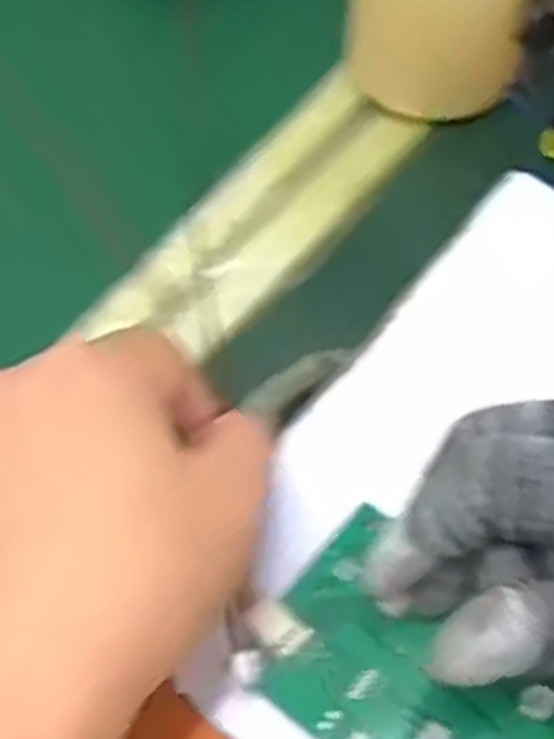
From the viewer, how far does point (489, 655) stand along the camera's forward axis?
0.231 m

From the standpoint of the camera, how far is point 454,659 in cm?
23.1

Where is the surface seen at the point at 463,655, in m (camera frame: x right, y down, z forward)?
(0.043, 0.066, 0.231)

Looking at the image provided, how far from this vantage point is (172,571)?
0.736 feet

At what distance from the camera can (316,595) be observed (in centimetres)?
29.1

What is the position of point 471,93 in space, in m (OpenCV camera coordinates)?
(0.070, -0.095, 0.385)

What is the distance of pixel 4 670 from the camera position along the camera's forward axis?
205 millimetres

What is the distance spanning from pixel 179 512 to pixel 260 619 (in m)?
0.065

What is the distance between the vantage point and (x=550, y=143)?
0.363 m

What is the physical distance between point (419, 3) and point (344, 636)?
21.2cm

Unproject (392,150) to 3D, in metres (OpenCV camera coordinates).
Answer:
(0.044, -0.078, 0.400)

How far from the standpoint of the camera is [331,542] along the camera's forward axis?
0.985ft

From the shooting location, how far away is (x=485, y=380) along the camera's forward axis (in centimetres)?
33.0

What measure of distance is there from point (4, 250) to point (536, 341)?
33.9cm

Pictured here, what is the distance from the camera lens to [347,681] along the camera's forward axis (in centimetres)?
28.0
